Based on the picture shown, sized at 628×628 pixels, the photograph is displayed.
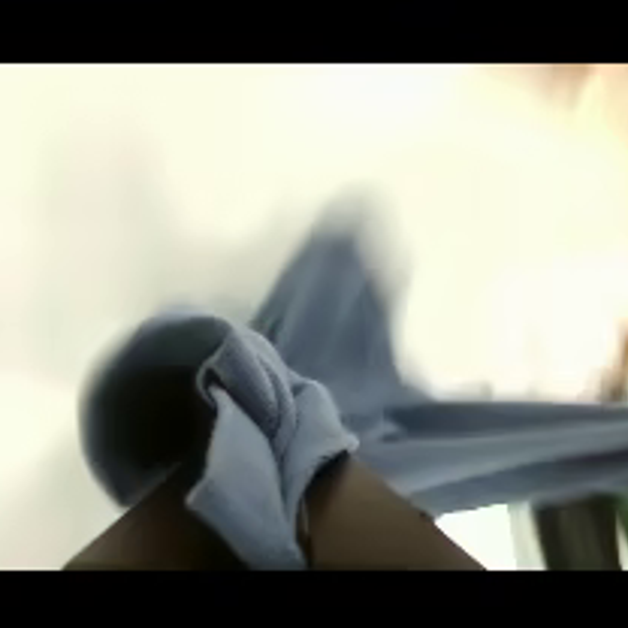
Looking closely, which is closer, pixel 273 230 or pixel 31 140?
pixel 31 140

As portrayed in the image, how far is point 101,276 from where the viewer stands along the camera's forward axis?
446mm

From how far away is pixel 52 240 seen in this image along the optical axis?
0.417 meters

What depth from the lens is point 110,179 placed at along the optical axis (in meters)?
0.449

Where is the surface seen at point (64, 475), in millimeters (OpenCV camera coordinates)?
(-147, 95, 421)

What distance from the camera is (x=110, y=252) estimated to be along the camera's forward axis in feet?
1.479

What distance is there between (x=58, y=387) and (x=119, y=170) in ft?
0.462

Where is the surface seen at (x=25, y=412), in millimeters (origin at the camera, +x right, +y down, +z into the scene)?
(-163, 56, 404)

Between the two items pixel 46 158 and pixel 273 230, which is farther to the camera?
pixel 273 230

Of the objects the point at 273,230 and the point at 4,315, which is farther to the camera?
the point at 273,230

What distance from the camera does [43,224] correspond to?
412mm

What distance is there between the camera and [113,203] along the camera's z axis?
0.451 m

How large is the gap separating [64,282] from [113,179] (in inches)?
2.89

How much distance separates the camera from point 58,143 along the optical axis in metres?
0.421

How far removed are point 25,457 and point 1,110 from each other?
0.640 ft

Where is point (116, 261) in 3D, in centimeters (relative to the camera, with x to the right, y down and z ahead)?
(-12.5, -3.3, 45.5)

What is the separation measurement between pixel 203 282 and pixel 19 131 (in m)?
0.165

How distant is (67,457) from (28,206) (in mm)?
148

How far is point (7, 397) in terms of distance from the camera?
1.297 feet

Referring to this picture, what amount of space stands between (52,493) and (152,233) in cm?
17.6

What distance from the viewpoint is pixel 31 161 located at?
1.332 feet
